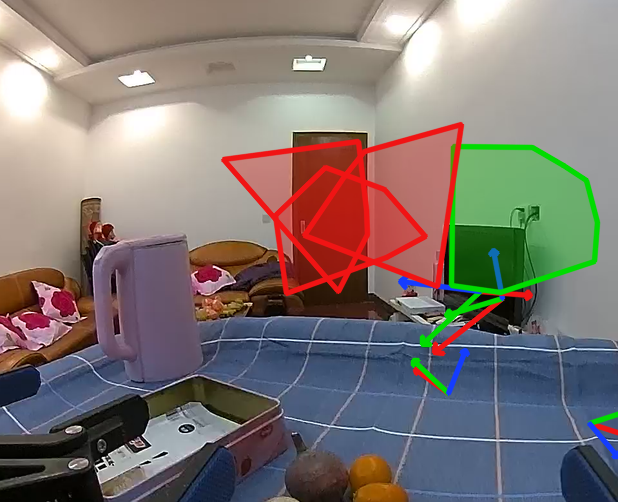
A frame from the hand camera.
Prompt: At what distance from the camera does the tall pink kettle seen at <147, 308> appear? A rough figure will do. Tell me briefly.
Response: Maybe 0.6 m.

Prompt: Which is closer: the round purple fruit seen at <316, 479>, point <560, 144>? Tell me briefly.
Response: The round purple fruit seen at <316, 479> is closer.

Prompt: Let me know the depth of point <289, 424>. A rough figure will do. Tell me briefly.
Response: 0.4 m.

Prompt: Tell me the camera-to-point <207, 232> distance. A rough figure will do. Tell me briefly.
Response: Roughly 4.5 m.

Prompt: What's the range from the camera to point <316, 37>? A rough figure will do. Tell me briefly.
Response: Approximately 3.6 m.

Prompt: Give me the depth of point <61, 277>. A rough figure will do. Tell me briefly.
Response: Its depth is about 3.3 m.

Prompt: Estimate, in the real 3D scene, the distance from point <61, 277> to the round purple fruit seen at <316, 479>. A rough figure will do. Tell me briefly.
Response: Close to 3.9 m.

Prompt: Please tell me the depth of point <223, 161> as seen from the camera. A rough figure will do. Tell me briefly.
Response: Looks like 4.5 m.

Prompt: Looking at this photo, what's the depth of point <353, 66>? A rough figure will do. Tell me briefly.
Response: Its depth is about 4.2 m.

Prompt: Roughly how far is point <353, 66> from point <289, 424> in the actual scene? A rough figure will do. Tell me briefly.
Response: Roughly 4.4 m in a straight line.

